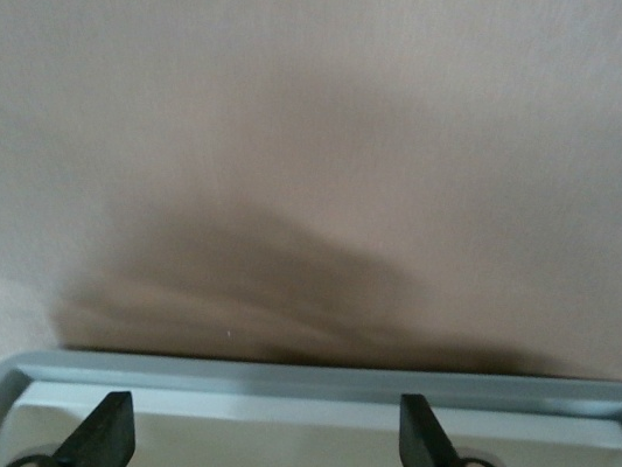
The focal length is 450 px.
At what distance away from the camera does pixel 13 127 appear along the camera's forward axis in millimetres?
162

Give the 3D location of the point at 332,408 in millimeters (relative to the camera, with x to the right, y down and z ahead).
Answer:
(8, 70, 178)

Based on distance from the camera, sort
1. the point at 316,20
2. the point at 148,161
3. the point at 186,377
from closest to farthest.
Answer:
1. the point at 316,20
2. the point at 148,161
3. the point at 186,377

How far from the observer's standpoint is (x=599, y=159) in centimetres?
14.4

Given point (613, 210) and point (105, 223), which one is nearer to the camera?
point (613, 210)

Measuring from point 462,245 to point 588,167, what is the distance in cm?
4.6

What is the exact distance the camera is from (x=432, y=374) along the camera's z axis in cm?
18.6

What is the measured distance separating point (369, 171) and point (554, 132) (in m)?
0.058

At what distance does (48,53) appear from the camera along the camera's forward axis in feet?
0.485

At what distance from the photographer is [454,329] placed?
0.596 feet

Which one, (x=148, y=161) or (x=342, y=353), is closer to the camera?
(x=148, y=161)

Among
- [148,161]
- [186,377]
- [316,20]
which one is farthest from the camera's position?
[186,377]

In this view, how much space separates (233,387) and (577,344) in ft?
0.453

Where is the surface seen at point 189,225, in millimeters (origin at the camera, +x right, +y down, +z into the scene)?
(-47, -3, 173)

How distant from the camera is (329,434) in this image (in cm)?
17.3

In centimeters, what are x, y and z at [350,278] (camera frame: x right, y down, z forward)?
(1.5, 1.8, 17.6)

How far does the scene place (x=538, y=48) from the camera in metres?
0.132

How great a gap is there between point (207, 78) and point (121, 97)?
0.031 meters

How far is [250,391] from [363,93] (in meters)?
0.124

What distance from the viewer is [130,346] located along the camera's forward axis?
0.209m

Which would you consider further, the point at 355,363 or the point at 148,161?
the point at 355,363

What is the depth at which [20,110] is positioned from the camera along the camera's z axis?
158mm

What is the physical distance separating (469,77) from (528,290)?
0.082 metres
